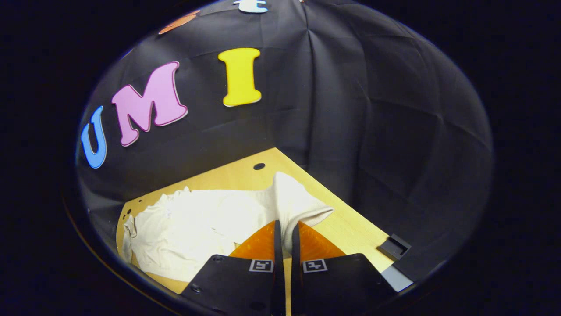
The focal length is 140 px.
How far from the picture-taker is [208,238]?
262 mm

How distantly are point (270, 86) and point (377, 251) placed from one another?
2.486ft

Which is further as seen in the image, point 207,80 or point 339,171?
point 339,171

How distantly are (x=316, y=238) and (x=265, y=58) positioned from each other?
69.5 cm

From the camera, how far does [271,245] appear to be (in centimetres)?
8.7

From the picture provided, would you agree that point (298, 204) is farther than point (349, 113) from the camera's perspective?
No

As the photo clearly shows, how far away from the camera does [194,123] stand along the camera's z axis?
484mm

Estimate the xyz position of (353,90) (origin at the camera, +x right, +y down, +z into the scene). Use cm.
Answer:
(33.7, -37.5, 51.1)

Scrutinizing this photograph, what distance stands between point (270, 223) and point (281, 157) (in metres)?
0.509

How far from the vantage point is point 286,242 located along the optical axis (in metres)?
0.107

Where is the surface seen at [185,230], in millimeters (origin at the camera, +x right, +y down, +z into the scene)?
(-285, 229, 295)

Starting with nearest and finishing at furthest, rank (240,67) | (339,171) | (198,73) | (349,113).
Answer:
(198,73) → (240,67) → (349,113) → (339,171)

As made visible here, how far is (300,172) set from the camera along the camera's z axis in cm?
50.1

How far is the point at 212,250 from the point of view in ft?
0.766

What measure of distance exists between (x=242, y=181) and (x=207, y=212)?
19.6 centimetres

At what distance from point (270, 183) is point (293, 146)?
36.5 cm

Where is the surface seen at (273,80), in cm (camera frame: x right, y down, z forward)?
(-3.5, -42.2, 54.3)

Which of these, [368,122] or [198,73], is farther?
[368,122]

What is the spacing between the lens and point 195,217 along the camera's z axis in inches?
13.43

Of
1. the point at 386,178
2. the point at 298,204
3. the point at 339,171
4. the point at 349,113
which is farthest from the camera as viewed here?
the point at 339,171

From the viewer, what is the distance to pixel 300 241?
9.3 centimetres

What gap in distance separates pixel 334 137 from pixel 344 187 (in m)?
0.329

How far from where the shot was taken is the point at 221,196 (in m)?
0.422
